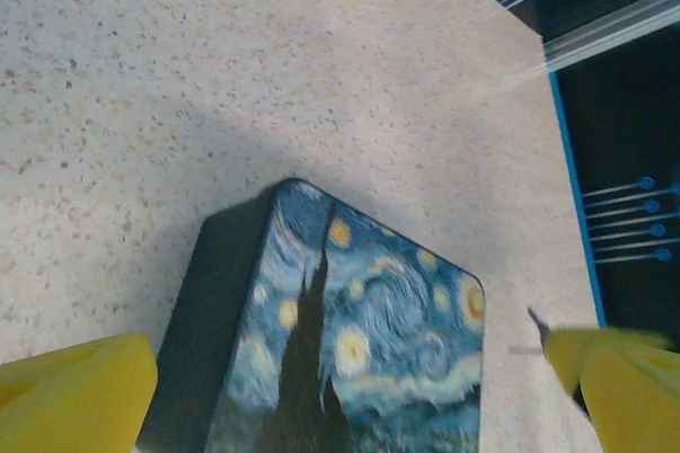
Operator: What forward distance along the gripper's axis separates the fingertips from the box lid at (361, 345)? Reply in plain English.
Robot: I'd say 0.086 m.
Operator: Is my end effector aligned on the box lid at (361, 345) inside 0.04 m? Return a boolean.
Robot: False
